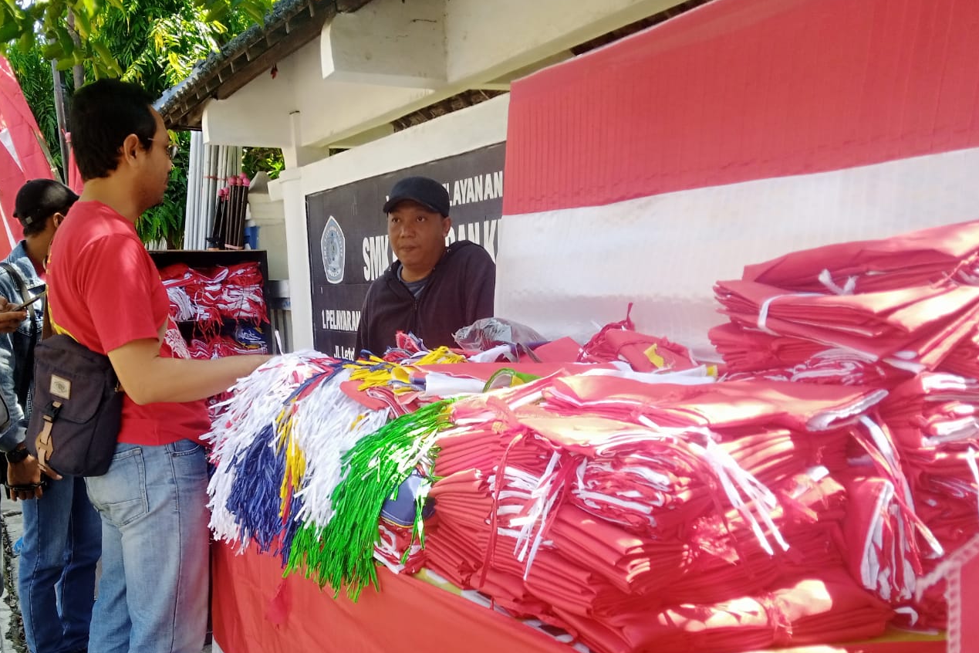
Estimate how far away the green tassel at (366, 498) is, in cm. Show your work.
Edges: (444, 400), (351, 598)
True size ≈ 34.5 cm
Size in the image = √((444 - 351)² + (598 - 400)²) = 219 px
Focal length ≈ 800 px
Depth = focal length × true size / size in the image = 800 × 34.5 / 219 = 126.0 cm
